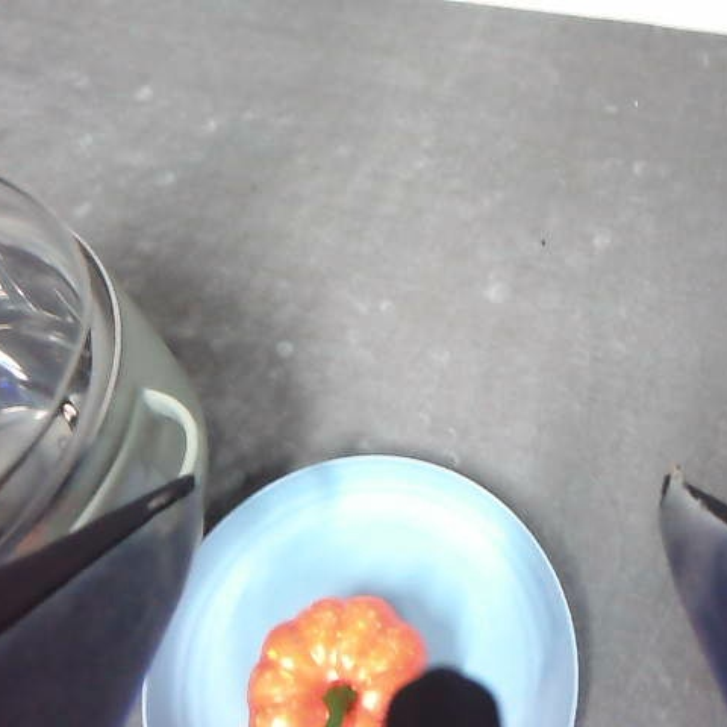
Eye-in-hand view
I need to move sideways to line up with the plate at pixel <391, 532>, and the move is 0.8 inches left.
To bring the jaws onto the plate at pixel <391, 532> vertically in the wrist view, the gripper should travel 5.8 inches down.
